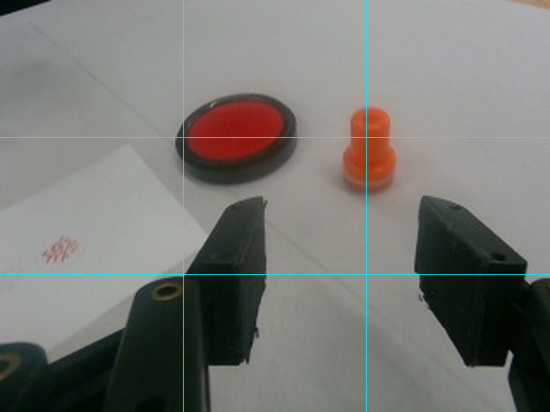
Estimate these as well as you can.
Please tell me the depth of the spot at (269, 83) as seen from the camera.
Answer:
26.9 cm.
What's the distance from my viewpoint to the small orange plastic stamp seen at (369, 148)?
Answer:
16.8 cm.
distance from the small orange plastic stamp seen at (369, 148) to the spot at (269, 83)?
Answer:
12.7 cm.
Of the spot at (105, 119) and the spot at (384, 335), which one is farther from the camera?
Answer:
The spot at (105, 119).
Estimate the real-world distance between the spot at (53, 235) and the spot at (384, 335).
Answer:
16.9 cm.
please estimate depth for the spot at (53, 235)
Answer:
20.0 cm.
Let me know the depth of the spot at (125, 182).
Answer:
21.9 cm.
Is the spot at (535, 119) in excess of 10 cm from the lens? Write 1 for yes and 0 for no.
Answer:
1
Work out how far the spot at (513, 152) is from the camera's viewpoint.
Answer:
18.6 cm.
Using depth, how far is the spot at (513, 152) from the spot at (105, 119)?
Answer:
25.8 cm.
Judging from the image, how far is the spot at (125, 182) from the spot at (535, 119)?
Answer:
23.6 cm.
